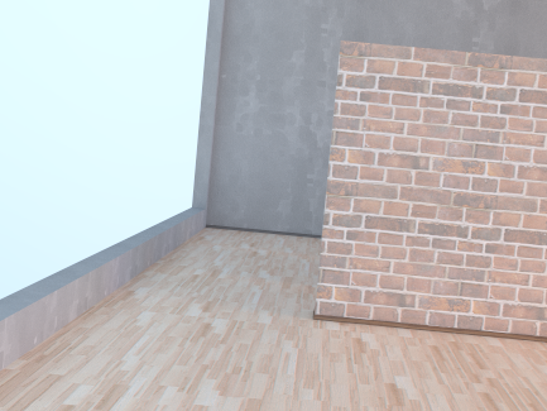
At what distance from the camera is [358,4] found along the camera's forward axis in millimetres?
7808

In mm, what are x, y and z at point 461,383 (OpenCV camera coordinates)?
(559, 529, 3312)

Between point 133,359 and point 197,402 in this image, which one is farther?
point 133,359

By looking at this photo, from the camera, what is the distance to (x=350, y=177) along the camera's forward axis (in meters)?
4.23

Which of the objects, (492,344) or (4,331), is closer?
(4,331)

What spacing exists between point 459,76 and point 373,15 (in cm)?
371

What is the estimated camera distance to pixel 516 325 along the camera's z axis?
4.23 meters

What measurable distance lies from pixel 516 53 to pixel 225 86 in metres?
2.03

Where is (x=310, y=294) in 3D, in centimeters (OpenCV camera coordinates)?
(16, 39, 497)

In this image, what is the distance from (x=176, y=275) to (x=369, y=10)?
130 inches

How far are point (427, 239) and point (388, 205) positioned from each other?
20 centimetres

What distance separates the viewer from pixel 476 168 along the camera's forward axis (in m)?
4.21

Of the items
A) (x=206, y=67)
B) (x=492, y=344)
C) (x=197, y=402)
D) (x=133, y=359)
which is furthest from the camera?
(x=206, y=67)

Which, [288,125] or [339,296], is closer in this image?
[339,296]

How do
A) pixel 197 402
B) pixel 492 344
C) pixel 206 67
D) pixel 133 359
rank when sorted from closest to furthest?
pixel 197 402 < pixel 133 359 < pixel 492 344 < pixel 206 67

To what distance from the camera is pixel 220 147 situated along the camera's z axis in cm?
791

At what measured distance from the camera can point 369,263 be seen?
4245 millimetres

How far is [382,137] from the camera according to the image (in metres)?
4.21

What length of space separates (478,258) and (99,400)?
194 cm

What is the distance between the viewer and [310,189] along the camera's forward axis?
789 cm

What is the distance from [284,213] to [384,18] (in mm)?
1522

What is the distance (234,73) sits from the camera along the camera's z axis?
7876 millimetres

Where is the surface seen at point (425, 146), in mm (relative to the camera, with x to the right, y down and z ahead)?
(570, -223, 4210)
